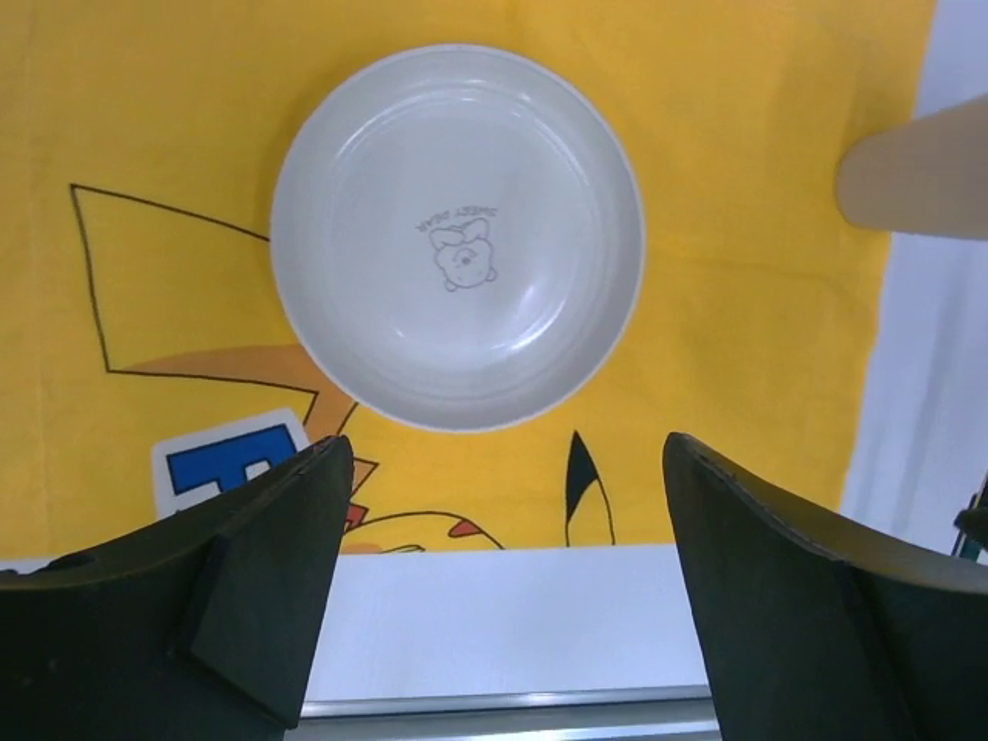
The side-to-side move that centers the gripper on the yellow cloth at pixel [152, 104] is 6.7 inches left.
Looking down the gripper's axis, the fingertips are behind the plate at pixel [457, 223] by 7.6 inches.
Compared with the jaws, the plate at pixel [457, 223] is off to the left.
